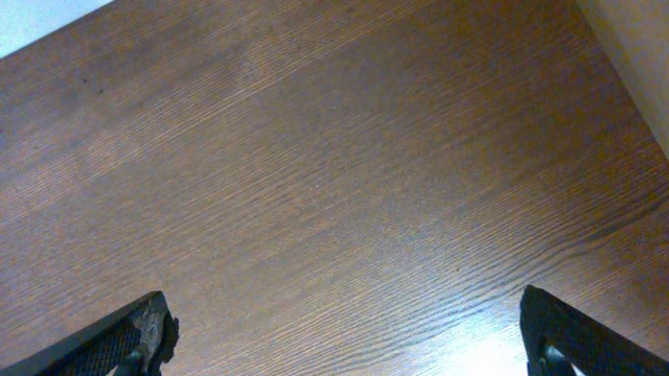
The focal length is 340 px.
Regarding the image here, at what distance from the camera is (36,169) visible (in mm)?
322

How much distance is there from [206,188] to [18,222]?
0.600 ft

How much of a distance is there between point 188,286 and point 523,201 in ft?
1.036

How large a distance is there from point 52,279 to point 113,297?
2.39 inches

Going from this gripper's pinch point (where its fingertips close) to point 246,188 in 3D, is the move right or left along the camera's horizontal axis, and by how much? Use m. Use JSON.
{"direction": "left", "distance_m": 0.079}

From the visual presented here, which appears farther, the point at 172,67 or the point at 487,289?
the point at 172,67

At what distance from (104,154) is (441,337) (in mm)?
357

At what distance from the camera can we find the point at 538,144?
310 mm

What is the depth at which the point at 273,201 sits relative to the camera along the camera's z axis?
12.36 inches

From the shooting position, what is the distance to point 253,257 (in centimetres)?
31.1

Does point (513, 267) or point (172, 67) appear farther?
point (172, 67)

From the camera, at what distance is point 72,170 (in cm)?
32.1

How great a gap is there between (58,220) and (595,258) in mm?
497

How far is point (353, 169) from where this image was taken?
0.314m

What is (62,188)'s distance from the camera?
32.0cm

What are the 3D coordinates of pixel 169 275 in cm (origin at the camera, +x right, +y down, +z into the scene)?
(-14.9, 8.2, 31.2)

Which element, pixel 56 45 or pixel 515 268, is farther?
pixel 56 45

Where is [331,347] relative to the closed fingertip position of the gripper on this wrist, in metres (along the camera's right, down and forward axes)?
(0.001, 0.110, 0.209)

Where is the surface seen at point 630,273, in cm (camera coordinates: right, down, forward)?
(26.7, 7.7, 29.9)

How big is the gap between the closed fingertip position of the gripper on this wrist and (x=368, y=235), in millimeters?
218

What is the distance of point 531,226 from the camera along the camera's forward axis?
1.002 feet

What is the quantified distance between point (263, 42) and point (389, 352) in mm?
311

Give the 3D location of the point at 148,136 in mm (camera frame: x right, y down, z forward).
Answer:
(-174, -48, 321)

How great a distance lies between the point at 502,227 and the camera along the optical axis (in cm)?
30.6

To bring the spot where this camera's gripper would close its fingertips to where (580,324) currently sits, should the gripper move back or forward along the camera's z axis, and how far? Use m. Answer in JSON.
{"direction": "back", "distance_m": 0.024}
